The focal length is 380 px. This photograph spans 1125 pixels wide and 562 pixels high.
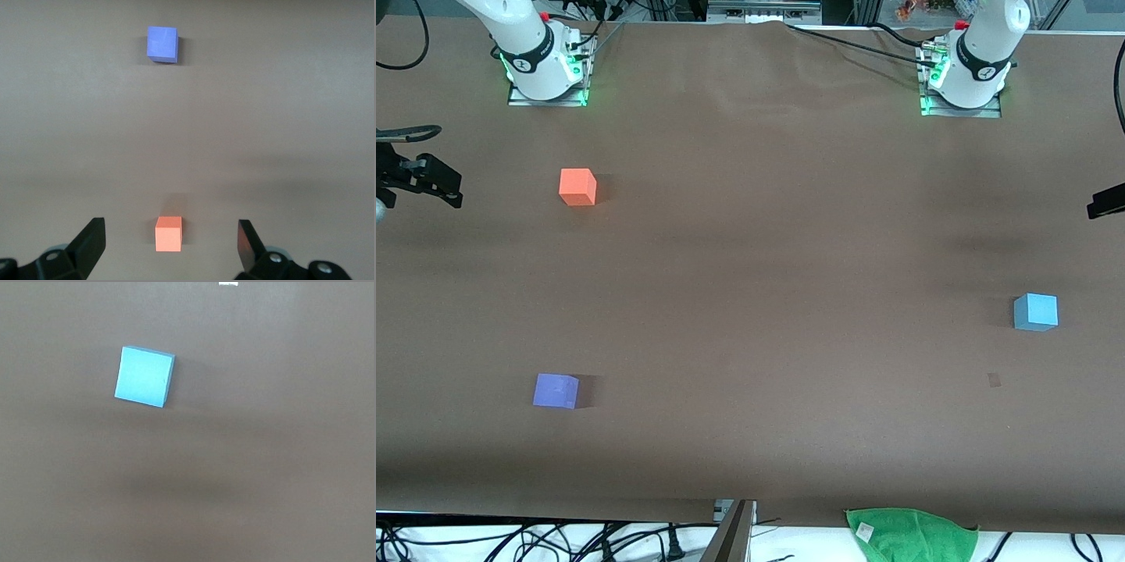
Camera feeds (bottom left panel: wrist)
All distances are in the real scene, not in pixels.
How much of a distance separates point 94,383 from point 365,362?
0.367 m

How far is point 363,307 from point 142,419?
12.88 inches

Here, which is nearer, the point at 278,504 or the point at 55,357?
the point at 55,357

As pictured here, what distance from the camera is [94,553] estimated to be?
1.903ft

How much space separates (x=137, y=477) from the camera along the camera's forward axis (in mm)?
550

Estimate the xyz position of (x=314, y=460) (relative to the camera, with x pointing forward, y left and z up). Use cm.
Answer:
(53.9, -18.6, -5.7)

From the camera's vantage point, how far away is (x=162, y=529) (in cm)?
56.9

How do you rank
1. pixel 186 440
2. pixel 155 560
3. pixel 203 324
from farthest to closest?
pixel 155 560, pixel 186 440, pixel 203 324

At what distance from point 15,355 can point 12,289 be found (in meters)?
0.082

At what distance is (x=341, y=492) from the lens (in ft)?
1.800

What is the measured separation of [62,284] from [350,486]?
48.5cm

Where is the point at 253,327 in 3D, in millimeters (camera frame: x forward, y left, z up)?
(500, -87, 123)

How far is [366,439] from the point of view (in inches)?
20.86

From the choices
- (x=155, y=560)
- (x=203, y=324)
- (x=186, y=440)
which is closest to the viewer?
(x=203, y=324)

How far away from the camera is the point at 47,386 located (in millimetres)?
523

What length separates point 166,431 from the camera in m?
0.534

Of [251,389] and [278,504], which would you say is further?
[278,504]

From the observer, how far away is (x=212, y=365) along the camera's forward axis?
20.15 inches

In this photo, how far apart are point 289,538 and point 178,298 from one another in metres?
0.385

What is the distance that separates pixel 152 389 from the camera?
0.466 m

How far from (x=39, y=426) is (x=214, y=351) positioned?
263 mm

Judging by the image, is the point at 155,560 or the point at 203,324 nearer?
the point at 203,324

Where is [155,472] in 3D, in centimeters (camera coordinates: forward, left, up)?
(54.8, 4.6, -7.4)
